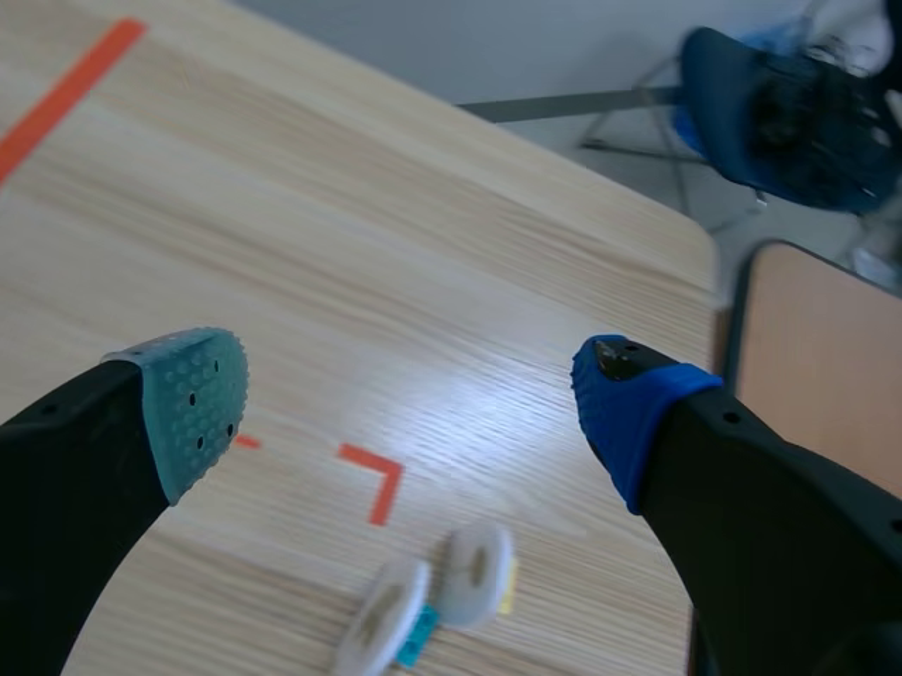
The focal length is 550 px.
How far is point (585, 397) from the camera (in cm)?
12.4
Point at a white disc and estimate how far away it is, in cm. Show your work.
Pixel: (481, 548)
Edges: (465, 627), (486, 522)
Size in pixels = sqrt((486 - 465)^2 + (627 - 522)^2) = 107 px
Actual size: about 5.4 cm
Depth = focal length * actual size / size in pixels = 550 * 5.4 / 107 = 27.8 cm
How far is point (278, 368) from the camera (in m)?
0.358
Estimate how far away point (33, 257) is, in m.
0.337
